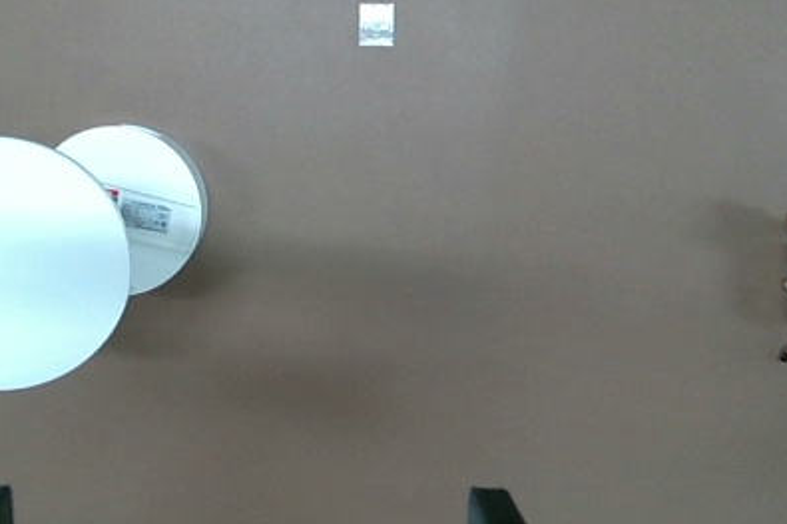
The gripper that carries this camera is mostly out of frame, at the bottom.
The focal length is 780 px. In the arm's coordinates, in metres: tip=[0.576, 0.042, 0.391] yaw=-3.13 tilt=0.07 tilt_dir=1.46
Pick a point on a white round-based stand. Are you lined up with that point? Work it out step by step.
White round-based stand: at (146, 170)
Going straight down, the gripper lands at: (281, 214)
Error right in the image ≈ -0.090 m
Error up in the image ≈ 0.037 m
Image right, in the arm's axes = (cos(yaw), sin(yaw)) = (cos(-3.13), sin(-3.13)) = (-1.000, -0.012)
Image up, in the arm's axes = (-sin(yaw), cos(yaw)) = (0.012, -1.000)
Move = error right × image right + error up × image up = -0.090 × (-1.000, -0.012) + 0.037 × (0.012, -1.000) = (0.090, -0.036) m
New position = tip + move = (0.576, 0.042) + (0.090, -0.036) = (0.666, 0.006) m
Length of the move = √(0.090² + (-0.036)²) = 0.097 m
Lined up (within 0.02 m)? 0.097 ≥ 0.02, so no
